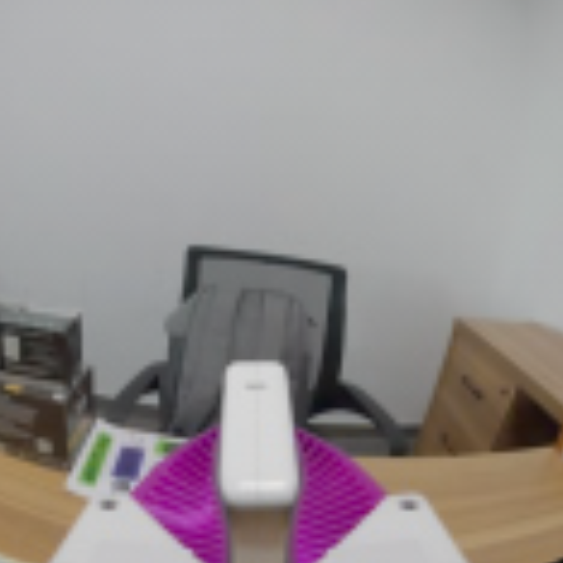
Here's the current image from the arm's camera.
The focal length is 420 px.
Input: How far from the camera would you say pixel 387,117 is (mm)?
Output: Looks like 1463 millimetres.
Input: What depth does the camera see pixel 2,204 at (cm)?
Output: Close to 137.6 centimetres.
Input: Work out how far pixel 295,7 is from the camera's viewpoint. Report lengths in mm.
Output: Roughly 1325 millimetres from the viewpoint.
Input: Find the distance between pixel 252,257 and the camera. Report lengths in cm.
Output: Somewhere near 104.8 centimetres.
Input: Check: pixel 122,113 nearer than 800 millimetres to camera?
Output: Nope.
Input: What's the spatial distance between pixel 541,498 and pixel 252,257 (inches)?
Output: Close to 32.8 inches.
